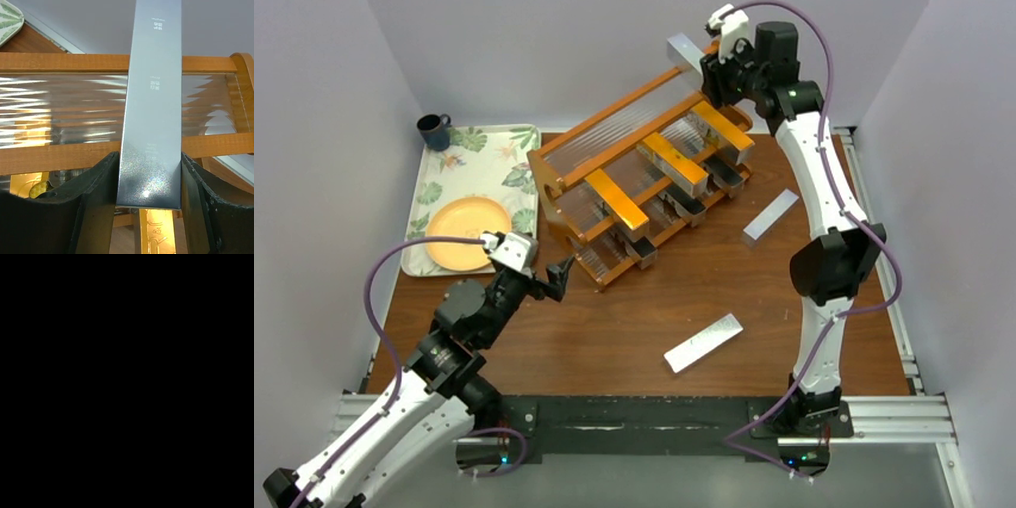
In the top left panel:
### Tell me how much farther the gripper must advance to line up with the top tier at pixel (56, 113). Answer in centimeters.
4.0 centimeters

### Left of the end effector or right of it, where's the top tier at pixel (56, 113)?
left

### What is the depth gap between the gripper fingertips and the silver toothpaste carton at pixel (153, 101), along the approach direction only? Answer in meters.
0.025 meters

